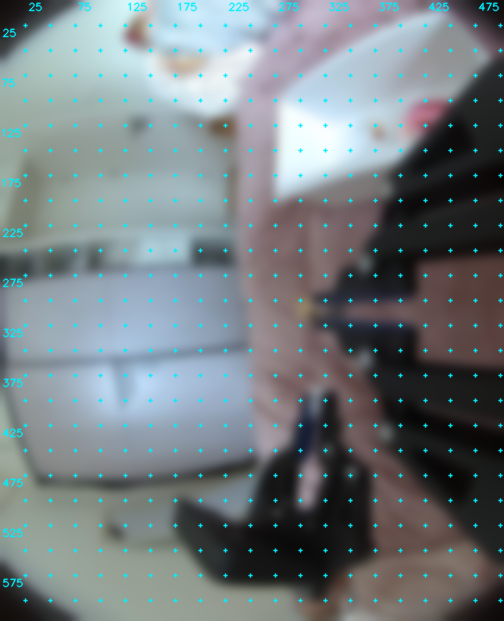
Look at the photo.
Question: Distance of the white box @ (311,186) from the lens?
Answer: Its depth is about 212 mm.

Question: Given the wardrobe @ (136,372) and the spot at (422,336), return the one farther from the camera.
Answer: the wardrobe @ (136,372)

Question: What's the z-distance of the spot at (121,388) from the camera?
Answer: I'd estimate 1318 mm.

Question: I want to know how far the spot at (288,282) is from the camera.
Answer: Roughly 397 mm.

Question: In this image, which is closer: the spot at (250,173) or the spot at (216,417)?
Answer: The spot at (250,173) is closer.

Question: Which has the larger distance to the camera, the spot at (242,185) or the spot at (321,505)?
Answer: Looks like the spot at (242,185).

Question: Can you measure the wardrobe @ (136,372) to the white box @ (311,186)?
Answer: Roughly 1527 mm.

